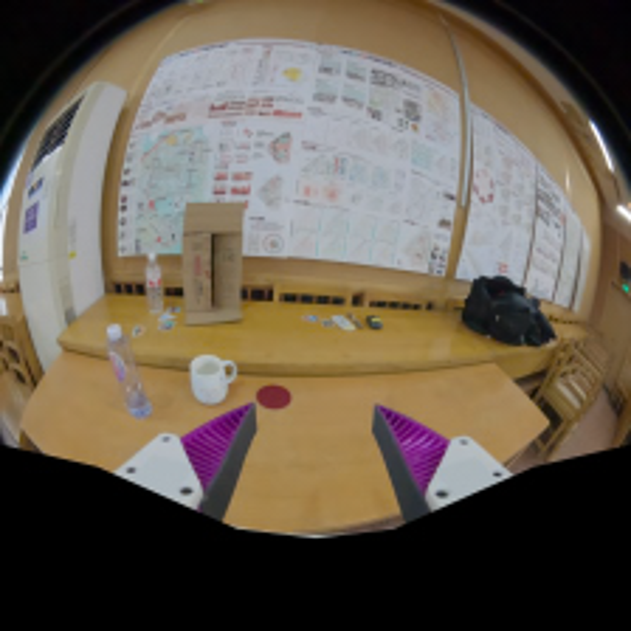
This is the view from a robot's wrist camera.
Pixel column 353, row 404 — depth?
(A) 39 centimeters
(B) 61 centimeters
B
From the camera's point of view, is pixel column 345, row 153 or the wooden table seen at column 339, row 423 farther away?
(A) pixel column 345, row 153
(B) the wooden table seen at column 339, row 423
A
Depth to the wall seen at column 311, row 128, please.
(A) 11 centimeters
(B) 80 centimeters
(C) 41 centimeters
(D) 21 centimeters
B
